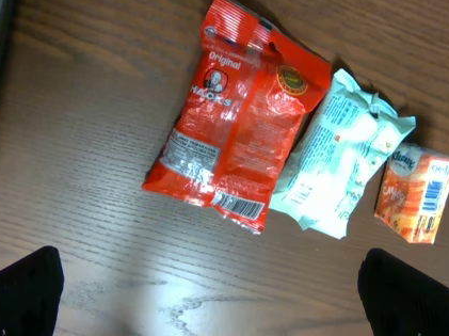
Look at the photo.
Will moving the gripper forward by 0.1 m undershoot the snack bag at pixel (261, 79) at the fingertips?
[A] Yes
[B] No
A
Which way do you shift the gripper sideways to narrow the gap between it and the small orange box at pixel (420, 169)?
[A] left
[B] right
B
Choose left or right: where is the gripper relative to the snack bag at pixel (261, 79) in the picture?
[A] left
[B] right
A
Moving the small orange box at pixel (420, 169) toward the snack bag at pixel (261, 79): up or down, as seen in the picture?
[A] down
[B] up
B
